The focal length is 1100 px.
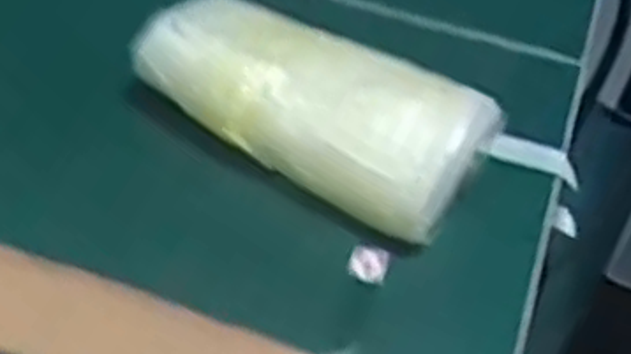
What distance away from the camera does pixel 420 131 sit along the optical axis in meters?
0.374

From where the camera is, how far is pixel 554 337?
2.135ft

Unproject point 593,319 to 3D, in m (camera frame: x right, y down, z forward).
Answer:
(0.135, 0.070, 0.547)

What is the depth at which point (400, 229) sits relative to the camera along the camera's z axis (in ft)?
1.236

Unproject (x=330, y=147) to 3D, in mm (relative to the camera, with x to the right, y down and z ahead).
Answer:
(5, -10, 377)

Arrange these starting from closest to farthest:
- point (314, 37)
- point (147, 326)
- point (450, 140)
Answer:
point (147, 326), point (450, 140), point (314, 37)

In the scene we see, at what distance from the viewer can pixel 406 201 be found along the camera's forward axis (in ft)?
1.215

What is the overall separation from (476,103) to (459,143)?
0.022 meters

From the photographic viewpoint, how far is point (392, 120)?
37.8 centimetres

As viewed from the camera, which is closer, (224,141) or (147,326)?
(147,326)

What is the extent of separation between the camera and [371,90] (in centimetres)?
38.7

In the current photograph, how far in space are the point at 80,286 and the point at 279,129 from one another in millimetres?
89

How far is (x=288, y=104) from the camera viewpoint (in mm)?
386

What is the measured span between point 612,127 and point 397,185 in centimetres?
54.6

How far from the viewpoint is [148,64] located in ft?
1.341

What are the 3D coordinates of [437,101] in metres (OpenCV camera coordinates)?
(0.043, -0.027, 0.387)

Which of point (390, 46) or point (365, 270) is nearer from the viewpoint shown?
point (365, 270)

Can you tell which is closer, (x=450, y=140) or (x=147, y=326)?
(x=147, y=326)

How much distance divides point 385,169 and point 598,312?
21.9cm

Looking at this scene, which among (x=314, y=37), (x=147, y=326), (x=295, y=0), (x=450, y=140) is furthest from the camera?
(x=295, y=0)

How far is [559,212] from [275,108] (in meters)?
0.124

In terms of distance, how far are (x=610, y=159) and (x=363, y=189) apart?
1.738ft

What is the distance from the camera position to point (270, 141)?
38.6 cm
